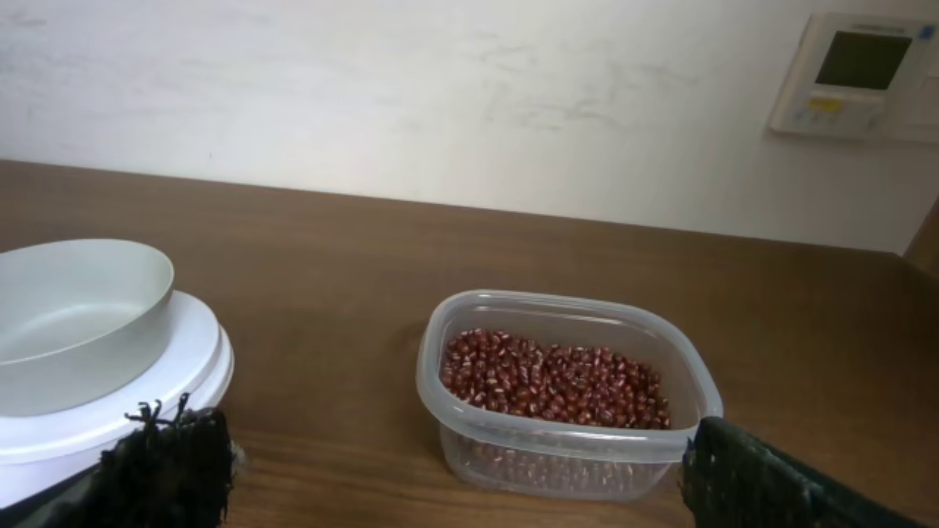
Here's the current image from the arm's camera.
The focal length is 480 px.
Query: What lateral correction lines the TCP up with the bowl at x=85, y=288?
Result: Should be 249mm left.
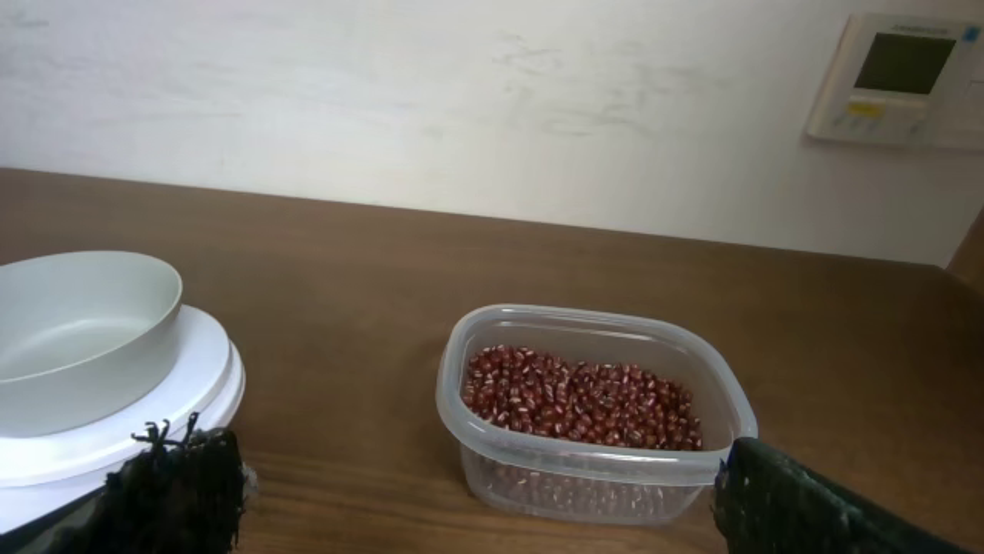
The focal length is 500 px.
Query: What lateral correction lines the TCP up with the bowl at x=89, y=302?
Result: Should be 249mm left.
